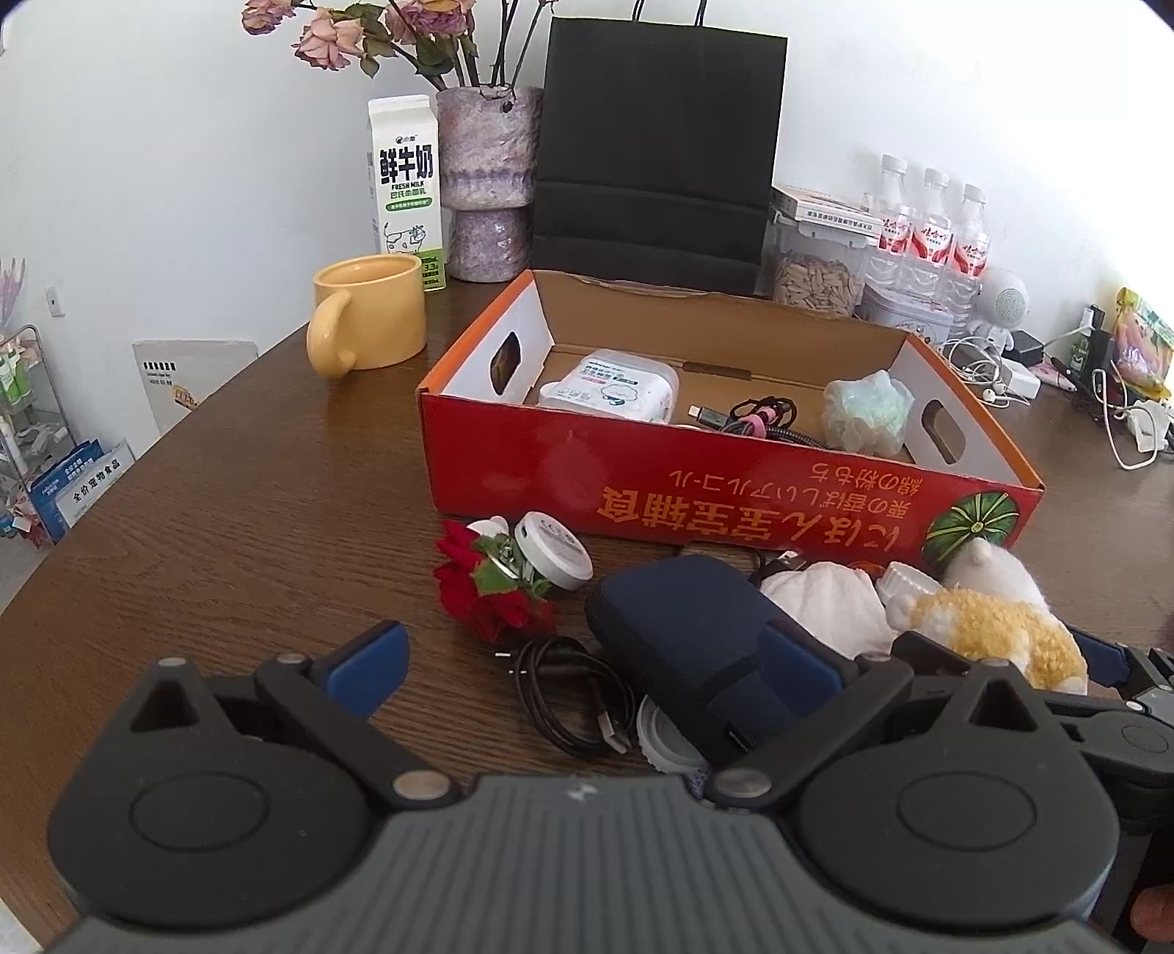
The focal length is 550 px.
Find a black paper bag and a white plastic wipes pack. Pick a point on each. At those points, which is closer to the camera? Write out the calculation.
Black paper bag: at (657, 147), depth ≈ 49.2 cm
White plastic wipes pack: at (610, 386), depth ≈ 31.6 cm
Comparison: 31.6 < 49.2
Answer: white plastic wipes pack
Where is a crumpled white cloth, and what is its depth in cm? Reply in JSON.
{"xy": [822, 599], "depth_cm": 22.5}
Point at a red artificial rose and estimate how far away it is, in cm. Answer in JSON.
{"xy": [492, 588], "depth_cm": 19.8}
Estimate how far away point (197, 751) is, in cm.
5.4
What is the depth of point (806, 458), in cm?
22.7
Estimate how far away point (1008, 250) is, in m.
0.532
